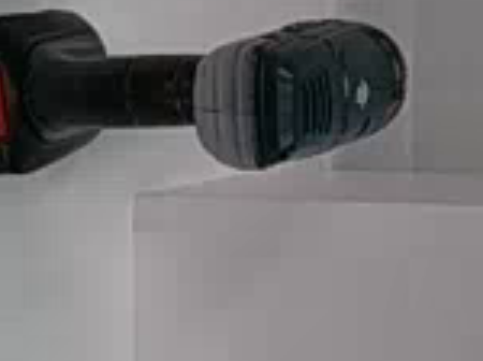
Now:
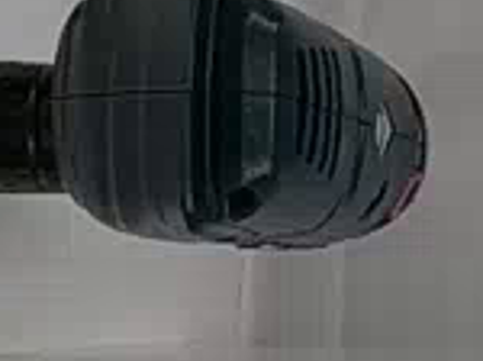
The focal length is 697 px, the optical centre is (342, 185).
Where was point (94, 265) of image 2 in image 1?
hidden
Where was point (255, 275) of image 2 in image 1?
hidden
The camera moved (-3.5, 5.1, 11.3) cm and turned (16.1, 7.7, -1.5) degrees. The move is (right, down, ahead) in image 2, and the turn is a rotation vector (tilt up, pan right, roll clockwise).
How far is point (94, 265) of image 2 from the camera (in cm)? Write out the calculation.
Same point in image 1: hidden, so can't triangulate
Depth ≈ 41.5 cm
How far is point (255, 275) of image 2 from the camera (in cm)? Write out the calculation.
Same point in image 1: hidden, so can't triangulate
Depth ≈ 85.8 cm
